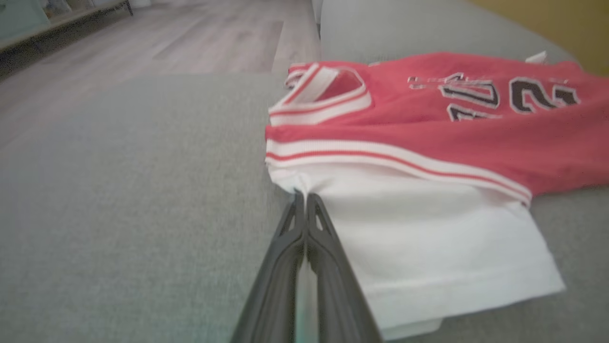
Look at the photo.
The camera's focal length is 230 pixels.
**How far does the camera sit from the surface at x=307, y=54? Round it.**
1.39 m

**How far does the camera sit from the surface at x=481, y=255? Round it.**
0.12 m

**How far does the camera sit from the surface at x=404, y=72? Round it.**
0.28 m

